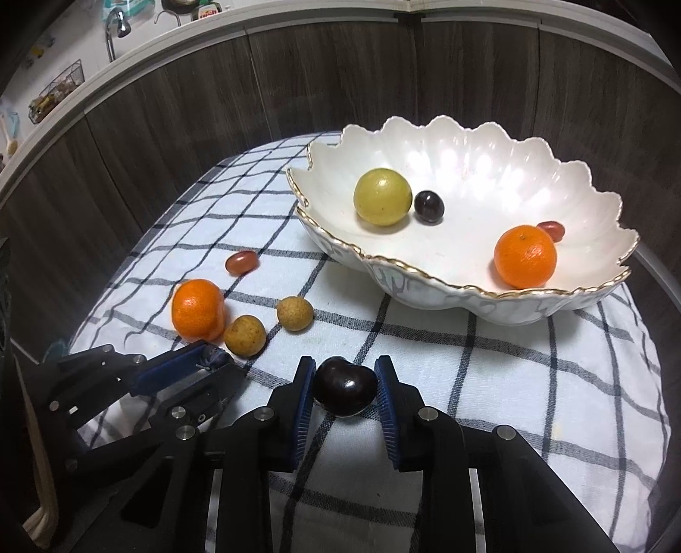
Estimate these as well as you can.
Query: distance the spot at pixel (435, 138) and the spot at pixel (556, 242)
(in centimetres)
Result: 18.2
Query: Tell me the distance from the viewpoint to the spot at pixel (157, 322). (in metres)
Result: 0.187
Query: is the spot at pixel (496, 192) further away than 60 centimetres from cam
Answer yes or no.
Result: no
